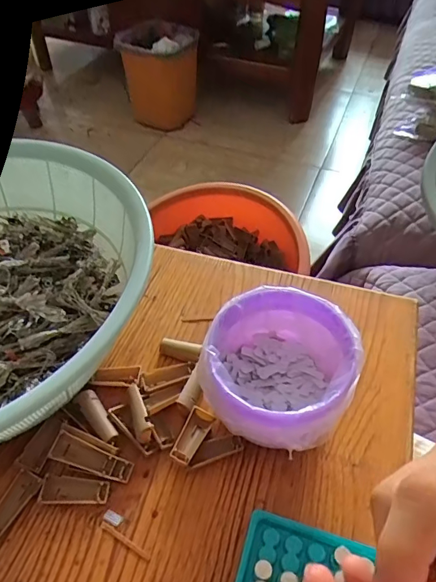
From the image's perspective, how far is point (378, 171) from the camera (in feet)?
2.619

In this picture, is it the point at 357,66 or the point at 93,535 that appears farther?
the point at 357,66

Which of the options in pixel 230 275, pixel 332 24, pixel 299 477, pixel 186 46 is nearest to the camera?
pixel 299 477

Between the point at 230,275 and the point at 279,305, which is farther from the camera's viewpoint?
the point at 230,275

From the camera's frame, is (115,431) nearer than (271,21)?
Yes

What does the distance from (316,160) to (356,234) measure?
89.0 cm

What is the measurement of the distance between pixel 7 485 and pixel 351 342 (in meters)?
0.283

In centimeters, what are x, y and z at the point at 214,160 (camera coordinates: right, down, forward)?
(-1.3, -45.4, 157.7)

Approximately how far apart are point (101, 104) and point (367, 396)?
5.281 feet

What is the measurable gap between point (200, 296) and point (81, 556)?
0.815 feet

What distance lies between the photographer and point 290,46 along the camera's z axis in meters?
1.533

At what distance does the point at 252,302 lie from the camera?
360 mm

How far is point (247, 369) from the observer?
1.263ft

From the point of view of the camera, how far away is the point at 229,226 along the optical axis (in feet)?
2.872

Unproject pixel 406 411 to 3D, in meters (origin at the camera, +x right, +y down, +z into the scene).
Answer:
(0.162, 0.103, 0.389)

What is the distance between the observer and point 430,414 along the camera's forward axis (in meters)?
0.494

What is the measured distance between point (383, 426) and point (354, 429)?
0.99 inches

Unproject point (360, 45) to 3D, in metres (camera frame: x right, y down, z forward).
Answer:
(0.609, -1.052, 1.947)

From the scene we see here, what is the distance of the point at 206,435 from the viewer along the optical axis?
0.371 m

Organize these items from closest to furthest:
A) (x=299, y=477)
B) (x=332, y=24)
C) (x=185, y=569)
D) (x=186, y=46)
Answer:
1. (x=185, y=569)
2. (x=299, y=477)
3. (x=186, y=46)
4. (x=332, y=24)

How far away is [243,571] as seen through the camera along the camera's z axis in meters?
0.303

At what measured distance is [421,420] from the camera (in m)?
0.494

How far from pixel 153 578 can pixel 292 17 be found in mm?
1702
